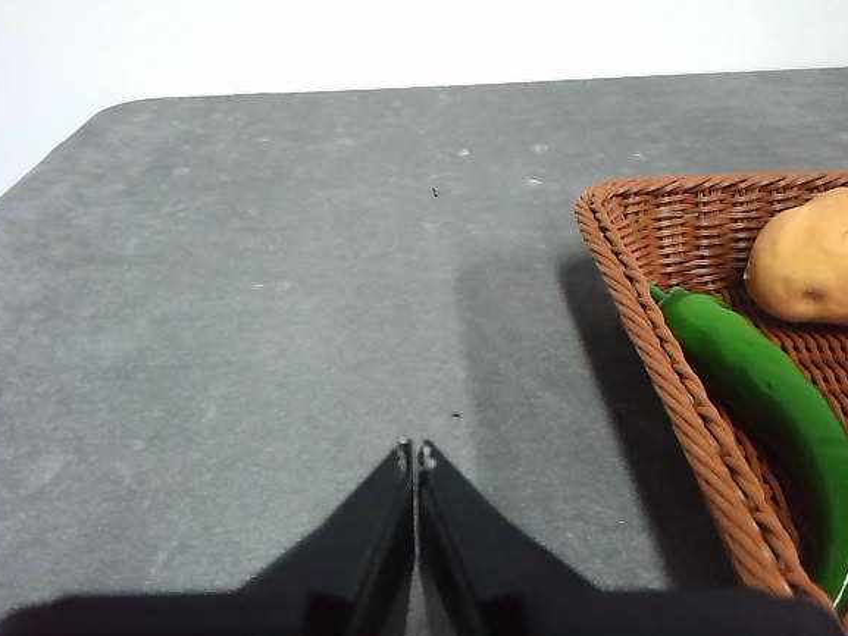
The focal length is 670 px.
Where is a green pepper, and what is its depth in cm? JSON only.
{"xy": [772, 417], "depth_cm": 25.4}
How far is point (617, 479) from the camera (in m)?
0.274
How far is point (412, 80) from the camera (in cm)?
72.9
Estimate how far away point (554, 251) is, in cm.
42.8
